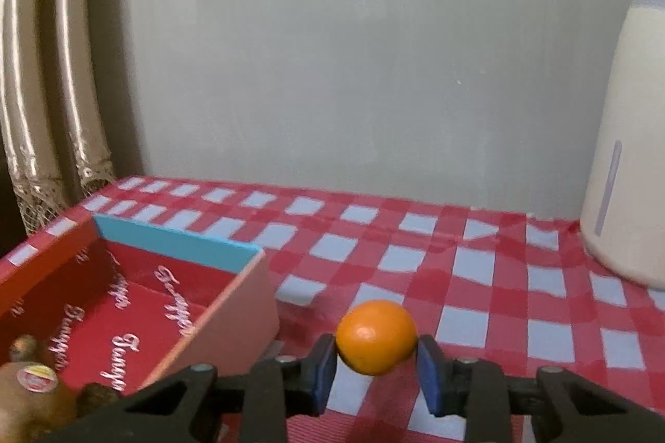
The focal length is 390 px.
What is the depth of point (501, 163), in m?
0.376
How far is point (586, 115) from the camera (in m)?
0.321
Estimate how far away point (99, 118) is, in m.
0.447
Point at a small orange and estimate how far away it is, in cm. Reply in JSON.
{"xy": [376, 334], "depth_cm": 12.8}
